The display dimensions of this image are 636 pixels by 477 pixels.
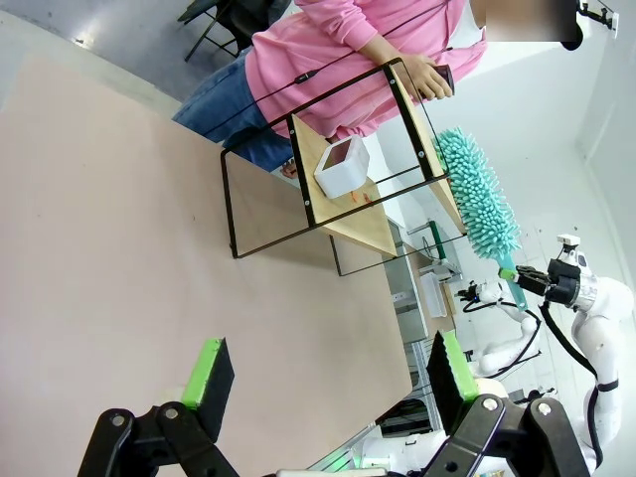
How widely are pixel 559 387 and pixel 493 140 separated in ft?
7.92

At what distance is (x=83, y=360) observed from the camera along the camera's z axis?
283mm

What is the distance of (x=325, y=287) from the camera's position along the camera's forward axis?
82.6cm

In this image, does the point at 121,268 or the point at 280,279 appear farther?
the point at 280,279

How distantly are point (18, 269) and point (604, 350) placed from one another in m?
0.91

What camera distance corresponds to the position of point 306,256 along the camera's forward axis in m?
0.79

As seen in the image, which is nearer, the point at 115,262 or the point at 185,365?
the point at 115,262

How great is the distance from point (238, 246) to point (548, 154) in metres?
3.89

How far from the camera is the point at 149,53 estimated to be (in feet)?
4.71

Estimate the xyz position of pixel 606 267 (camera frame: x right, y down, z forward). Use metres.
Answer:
(2.694, 0.109, 2.696)

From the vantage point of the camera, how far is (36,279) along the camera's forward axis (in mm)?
261

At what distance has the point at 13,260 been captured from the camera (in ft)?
0.79

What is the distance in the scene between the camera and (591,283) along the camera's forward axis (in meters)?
0.60

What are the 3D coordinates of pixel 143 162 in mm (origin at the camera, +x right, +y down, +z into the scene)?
(-250, -129, 439)

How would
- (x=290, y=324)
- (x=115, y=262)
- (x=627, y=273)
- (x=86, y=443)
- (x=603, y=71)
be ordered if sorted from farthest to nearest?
(x=627, y=273), (x=603, y=71), (x=290, y=324), (x=115, y=262), (x=86, y=443)

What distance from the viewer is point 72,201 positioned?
320 millimetres

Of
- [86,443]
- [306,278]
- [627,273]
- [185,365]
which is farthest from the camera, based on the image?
[627,273]

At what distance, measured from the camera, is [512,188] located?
3.40 m

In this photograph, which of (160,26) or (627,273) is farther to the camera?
(627,273)

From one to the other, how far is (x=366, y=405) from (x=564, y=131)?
359.6 centimetres

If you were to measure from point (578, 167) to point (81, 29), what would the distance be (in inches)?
167.70

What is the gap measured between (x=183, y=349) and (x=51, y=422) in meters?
0.20

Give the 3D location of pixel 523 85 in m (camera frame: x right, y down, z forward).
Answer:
(1.646, -1.419, 2.439)
